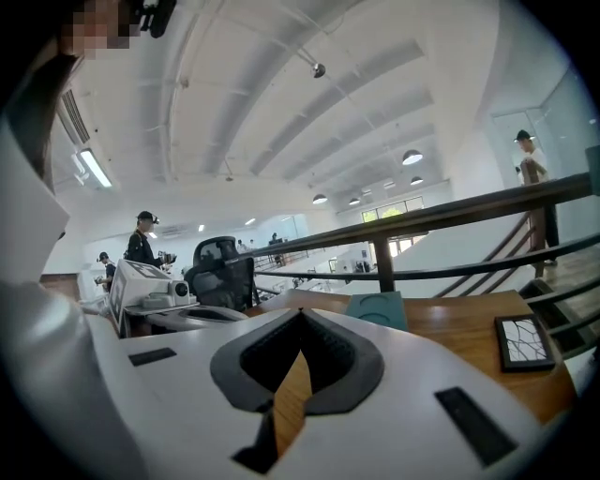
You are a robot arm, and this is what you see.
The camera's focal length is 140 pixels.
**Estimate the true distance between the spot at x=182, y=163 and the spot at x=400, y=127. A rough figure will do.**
approximately 5.75 m

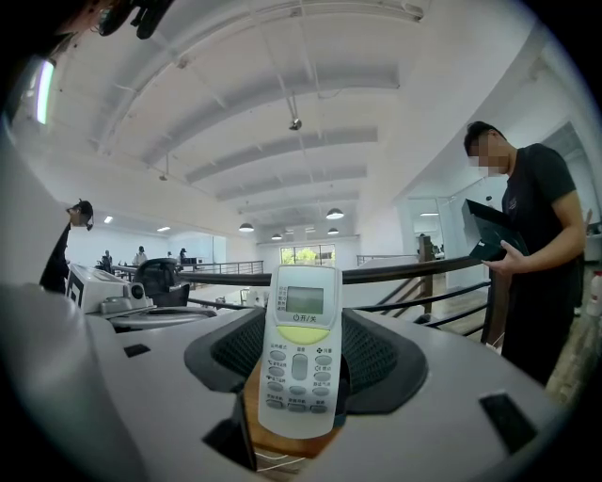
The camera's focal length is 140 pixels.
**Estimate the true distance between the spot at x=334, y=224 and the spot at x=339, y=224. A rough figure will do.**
approximately 0.21 m

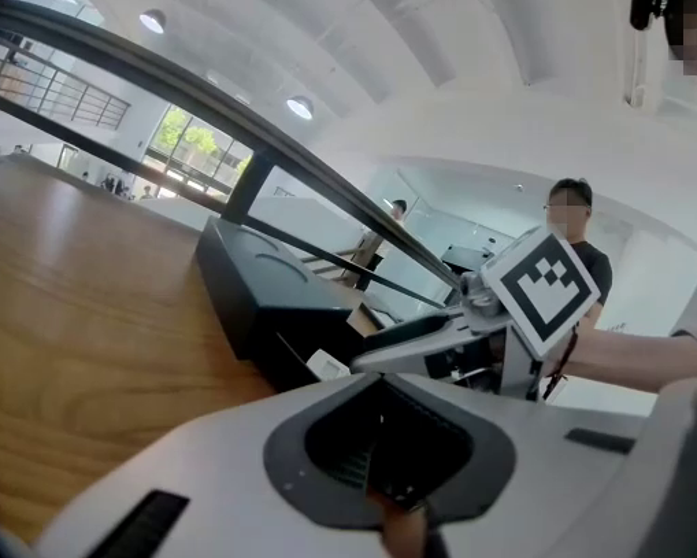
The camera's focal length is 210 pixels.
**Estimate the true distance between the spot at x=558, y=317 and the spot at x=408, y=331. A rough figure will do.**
approximately 0.14 m

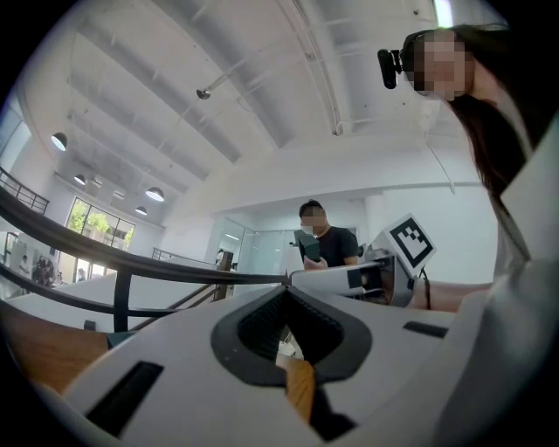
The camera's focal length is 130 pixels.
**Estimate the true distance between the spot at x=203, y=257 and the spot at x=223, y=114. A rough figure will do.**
approximately 3.14 m

